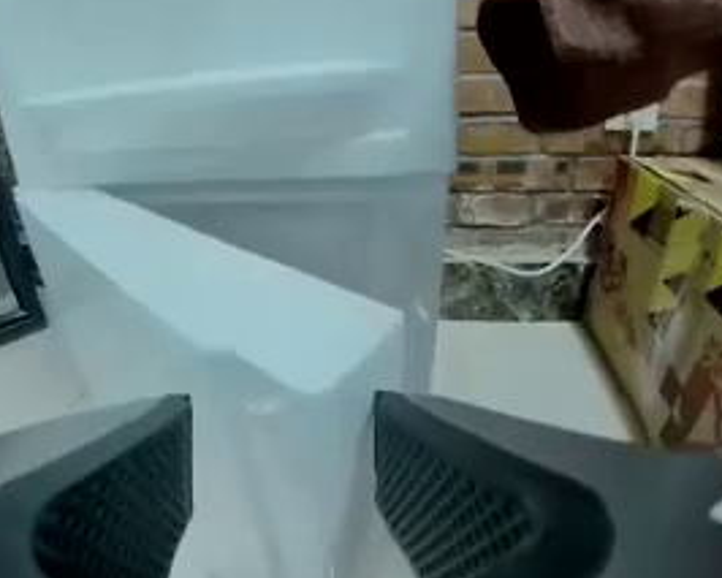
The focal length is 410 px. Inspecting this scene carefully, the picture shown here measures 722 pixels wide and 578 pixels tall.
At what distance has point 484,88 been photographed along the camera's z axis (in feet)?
1.779

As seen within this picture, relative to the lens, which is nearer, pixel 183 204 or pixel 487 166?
pixel 183 204

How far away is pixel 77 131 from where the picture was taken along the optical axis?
191mm

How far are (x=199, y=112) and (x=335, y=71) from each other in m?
0.069

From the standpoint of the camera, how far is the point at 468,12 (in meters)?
0.483

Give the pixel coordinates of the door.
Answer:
[229,302]

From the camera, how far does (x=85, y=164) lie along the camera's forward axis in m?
0.208

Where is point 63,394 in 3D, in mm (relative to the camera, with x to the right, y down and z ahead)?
(-468, 196, 564)

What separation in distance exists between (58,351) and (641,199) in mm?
975

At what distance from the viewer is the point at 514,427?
0.079m

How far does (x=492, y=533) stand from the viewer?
7.0cm

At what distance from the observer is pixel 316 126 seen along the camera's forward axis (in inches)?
7.32

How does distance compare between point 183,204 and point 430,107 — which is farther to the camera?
point 183,204

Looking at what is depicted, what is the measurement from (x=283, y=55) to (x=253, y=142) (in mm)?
59

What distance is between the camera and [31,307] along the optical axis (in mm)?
648

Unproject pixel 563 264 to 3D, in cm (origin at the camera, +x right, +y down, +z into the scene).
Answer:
(33.3, -3.0, 66.6)

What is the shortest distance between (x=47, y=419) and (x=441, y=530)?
67.7 cm

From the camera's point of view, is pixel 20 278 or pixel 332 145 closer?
pixel 332 145
